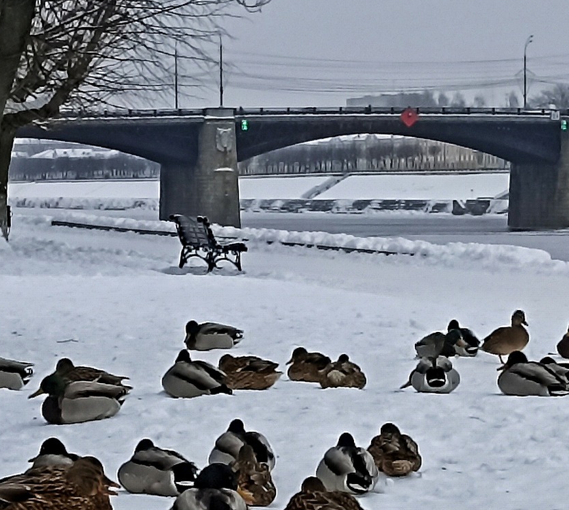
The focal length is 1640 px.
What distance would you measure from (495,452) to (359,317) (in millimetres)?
7255

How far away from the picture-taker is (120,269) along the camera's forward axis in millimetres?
24915

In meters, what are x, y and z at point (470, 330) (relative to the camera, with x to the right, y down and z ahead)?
(1.74, 0.71, 15.38)

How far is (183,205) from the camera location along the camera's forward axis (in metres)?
65.4

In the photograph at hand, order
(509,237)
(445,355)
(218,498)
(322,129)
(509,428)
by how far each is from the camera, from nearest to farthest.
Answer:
(218,498) → (509,428) → (445,355) → (509,237) → (322,129)

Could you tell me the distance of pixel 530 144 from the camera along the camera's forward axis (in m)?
68.1

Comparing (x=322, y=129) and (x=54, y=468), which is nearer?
(x=54, y=468)

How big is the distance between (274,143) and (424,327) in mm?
52814

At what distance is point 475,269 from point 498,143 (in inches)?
1609

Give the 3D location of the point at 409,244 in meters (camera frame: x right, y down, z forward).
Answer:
(2.48, -0.20, 32.60)

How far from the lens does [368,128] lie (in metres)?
68.7

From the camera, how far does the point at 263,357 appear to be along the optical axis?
1374cm

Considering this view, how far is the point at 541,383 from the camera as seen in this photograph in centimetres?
1103

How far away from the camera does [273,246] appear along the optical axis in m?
36.9

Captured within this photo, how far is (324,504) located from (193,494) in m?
0.66

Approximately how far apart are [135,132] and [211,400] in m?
52.9

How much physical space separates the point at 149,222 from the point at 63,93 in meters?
21.3

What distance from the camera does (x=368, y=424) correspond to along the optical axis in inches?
395

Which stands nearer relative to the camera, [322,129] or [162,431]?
[162,431]

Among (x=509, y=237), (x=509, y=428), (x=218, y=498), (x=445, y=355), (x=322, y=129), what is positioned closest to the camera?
(x=218, y=498)

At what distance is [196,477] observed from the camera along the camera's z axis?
6.87m

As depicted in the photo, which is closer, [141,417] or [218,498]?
[218,498]

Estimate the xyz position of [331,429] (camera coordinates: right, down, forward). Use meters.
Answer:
(0.28, 1.07, 9.99)
